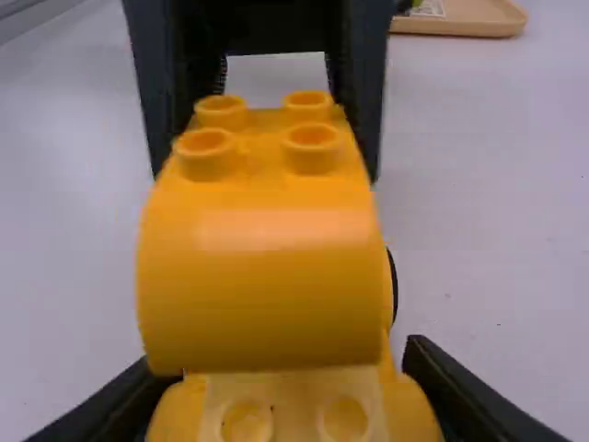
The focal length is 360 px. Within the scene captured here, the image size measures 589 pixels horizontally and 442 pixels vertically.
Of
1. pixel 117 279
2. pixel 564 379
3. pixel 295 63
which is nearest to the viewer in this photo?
pixel 564 379

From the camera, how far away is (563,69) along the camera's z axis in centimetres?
28.5

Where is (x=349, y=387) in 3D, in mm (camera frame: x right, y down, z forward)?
(10, 29, 65)

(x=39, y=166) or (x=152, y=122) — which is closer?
(x=152, y=122)

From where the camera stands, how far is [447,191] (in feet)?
0.568

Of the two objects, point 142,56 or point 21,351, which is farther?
point 21,351

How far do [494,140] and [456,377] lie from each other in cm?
18.0

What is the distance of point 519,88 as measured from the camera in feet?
0.849

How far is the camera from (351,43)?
2.74 inches

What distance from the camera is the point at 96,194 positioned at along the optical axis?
17.1cm

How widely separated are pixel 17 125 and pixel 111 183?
0.098 meters

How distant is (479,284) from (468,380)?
0.075m

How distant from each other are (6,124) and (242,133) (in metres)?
0.231

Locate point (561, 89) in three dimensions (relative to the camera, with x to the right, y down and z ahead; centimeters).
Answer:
(19.2, -9.8, 25.8)

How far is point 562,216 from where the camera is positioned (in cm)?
16.0

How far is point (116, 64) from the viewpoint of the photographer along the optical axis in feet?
0.950

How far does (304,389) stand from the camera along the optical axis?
64 mm

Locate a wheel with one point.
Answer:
(394, 286)
